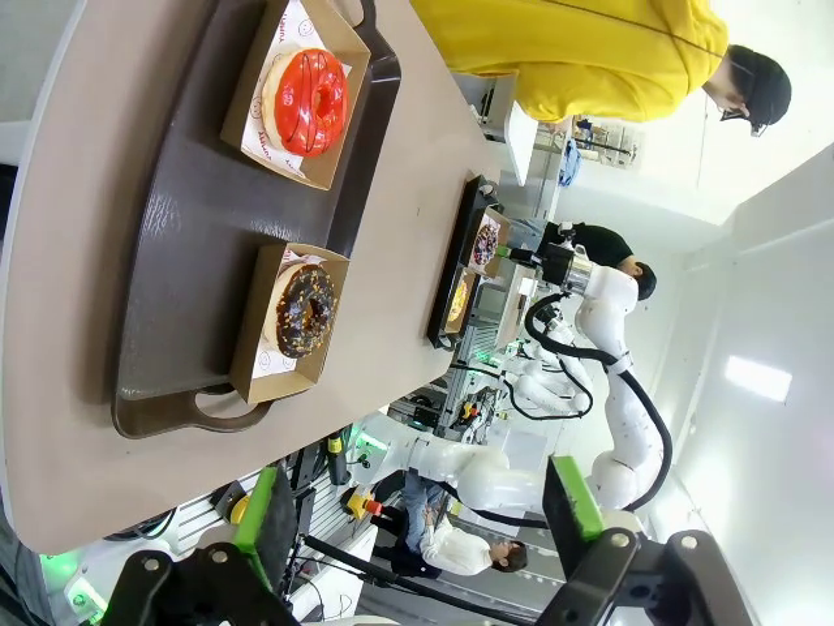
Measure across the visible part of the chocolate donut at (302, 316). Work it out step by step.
Actual size ~ 8.9 cm
Edges: (290, 356), (313, 265)
Size in pixels = sqrt((313 - 290)**2 + (356 - 265)**2) = 94 px
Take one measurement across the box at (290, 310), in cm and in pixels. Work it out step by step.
Actual size ~ 15.1 cm
Edges: (269, 400), (307, 245)
Size in pixels = sqrt((307 - 269)**2 + (400 - 245)**2) = 160 px
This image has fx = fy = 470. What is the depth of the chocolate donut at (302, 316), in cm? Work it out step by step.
Depth = focal length * actual size / size in pixels = 470 * 8.9 / 94 = 44.5 cm
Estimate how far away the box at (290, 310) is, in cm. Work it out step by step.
Depth = focal length * actual size / size in pixels = 470 * 15.1 / 160 = 44.4 cm
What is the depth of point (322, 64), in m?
0.339
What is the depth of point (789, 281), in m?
2.525
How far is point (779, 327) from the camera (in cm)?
255.2
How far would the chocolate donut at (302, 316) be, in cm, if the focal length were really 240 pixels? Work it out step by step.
Depth = focal length * actual size / size in pixels = 240 * 8.9 / 94 = 22.7 cm
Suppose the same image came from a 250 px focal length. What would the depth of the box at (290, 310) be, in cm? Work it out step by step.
Depth = focal length * actual size / size in pixels = 250 * 15.1 / 160 = 23.6 cm
